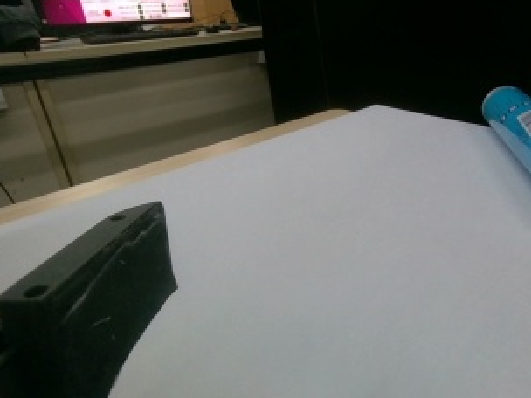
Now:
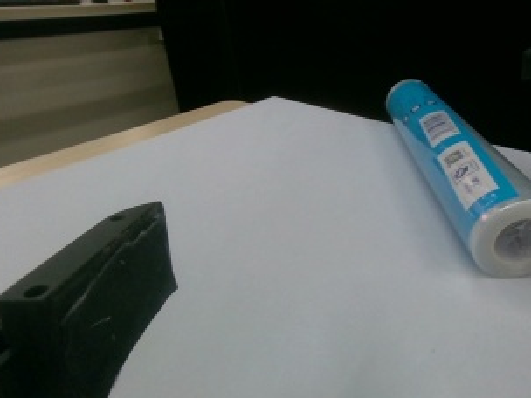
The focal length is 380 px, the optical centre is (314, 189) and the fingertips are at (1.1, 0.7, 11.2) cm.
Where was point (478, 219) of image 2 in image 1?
out of view
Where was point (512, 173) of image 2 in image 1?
out of view
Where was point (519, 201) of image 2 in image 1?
out of view
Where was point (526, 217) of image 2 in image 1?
out of view
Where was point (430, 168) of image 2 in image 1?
[528, 154]
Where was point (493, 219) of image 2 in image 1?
out of view
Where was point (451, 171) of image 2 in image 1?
out of view
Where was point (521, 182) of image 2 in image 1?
out of view
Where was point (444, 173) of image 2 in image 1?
out of view
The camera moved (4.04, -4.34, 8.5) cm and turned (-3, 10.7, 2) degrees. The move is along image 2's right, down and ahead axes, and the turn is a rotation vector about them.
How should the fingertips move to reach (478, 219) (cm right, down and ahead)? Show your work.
Match in image 1: out of view, so can't triangulate
Depth by eye ≈ 23.0 cm
Right of the camera = (x - centre x) × depth / focal length = (478 - 314) × 23.0 / 380 = 9.9 cm
Down from the camera = (y - centre y) × depth / focal length = (219 - 189) × 23.0 / 380 = 1.8 cm
From the fingertips = (right, down, depth) - fingertips = (9.9, 1.8, 23.0) - (1.1, 0.7, 11.2) = (8.8, 1.1, 11.8) cm
Would the fingertips close on that exact spot? no
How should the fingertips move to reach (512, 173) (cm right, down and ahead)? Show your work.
Match in image 1: out of view, so can't triangulate
Depth by eye ≈ 24.7 cm
Right of the camera = (x - centre x) × depth / focal length = (512 - 314) × 24.7 / 380 = 12.9 cm
Down from the camera = (y - centre y) × depth / focal length = (173 - 189) × 24.7 / 380 = -1.0 cm
From the fingertips = (right, down, depth) - fingertips = (12.9, -1.0, 24.7) - (1.1, 0.7, 11.2) = (11.8, -1.7, 13.5) cm
Would the fingertips close on that exact spot? no
